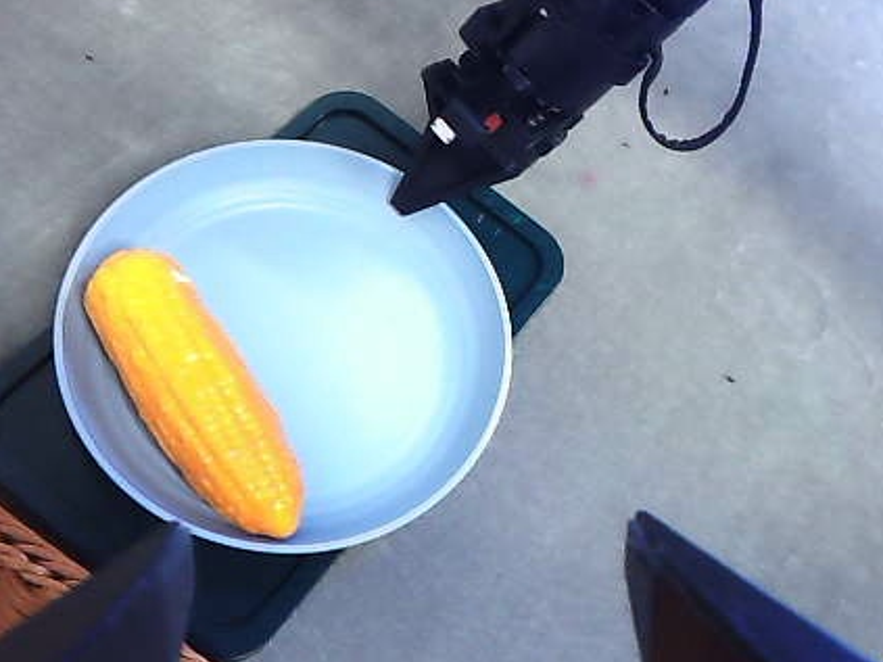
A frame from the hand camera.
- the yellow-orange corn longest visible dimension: 14.7 centimeters
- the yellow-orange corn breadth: 4.7 centimeters
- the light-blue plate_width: 20.6 centimeters
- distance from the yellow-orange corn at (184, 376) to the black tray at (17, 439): 7.9 centimeters
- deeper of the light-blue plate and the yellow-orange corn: the light-blue plate
